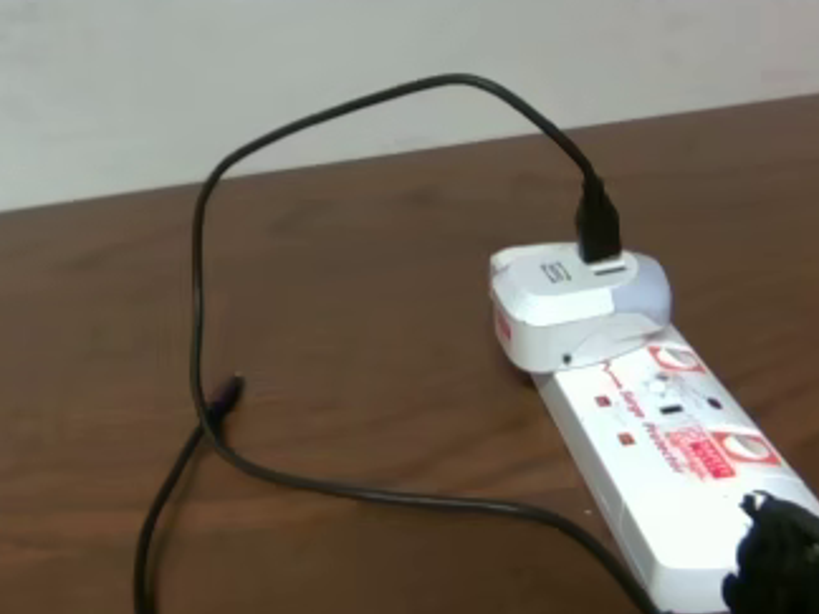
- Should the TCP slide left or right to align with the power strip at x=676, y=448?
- Right.
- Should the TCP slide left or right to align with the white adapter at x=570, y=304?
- Right.
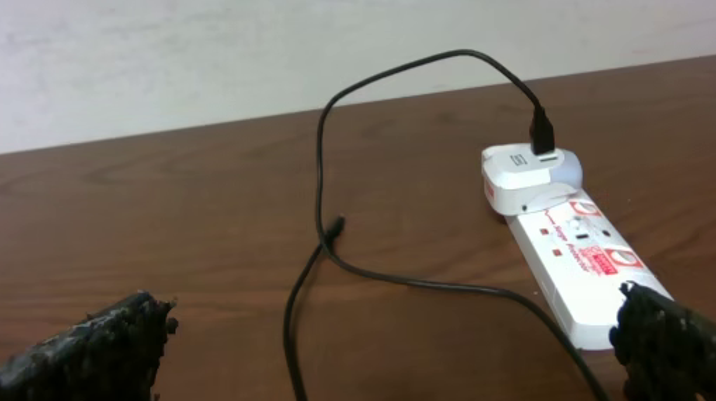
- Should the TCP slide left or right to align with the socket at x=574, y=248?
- Right.
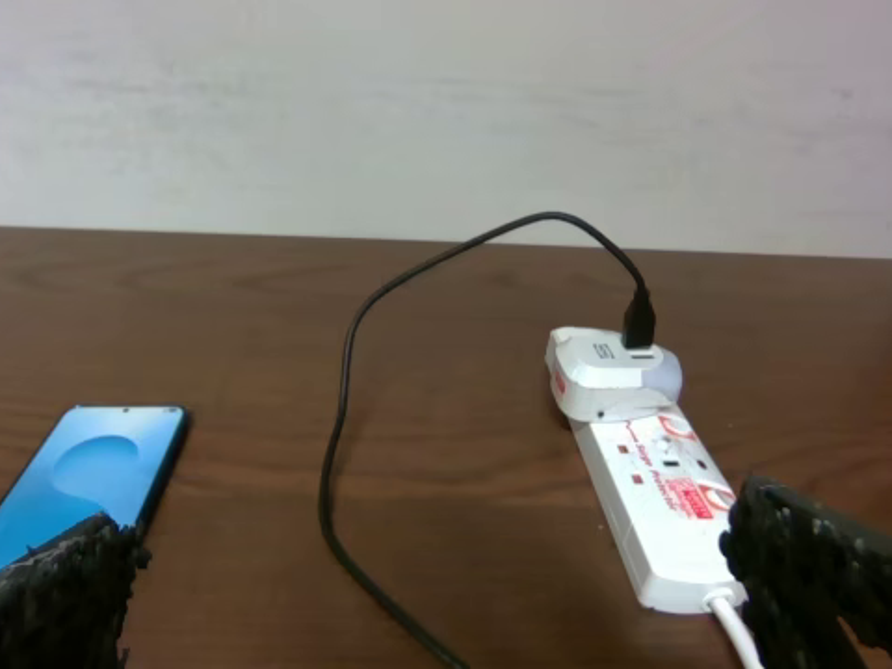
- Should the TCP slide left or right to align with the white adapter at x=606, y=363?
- Right.
